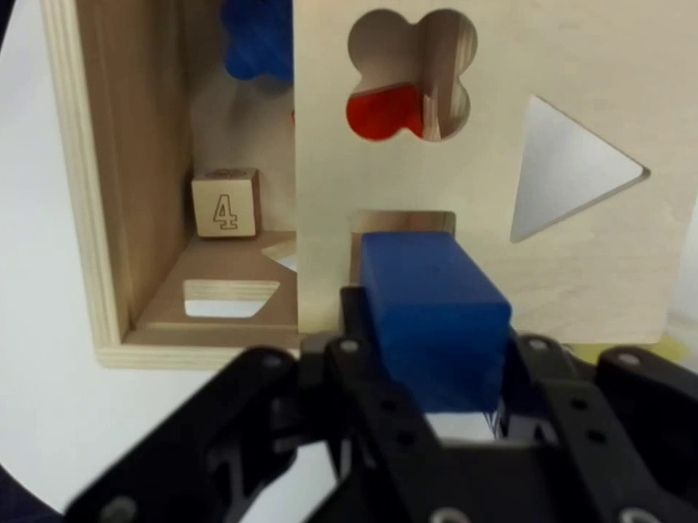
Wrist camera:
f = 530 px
Query: Depth to the point at (473, 504), please.
Result: The camera is 7.4 cm from the point at (473, 504).
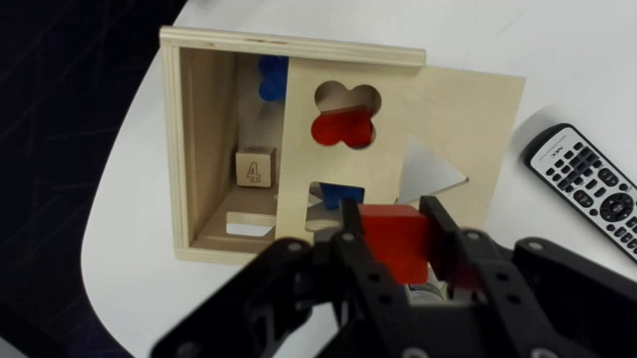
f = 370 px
Query: Depth to the red-orange block @ (395, 243), please.
Result: The camera is 15.3 cm from the red-orange block @ (395, 243).
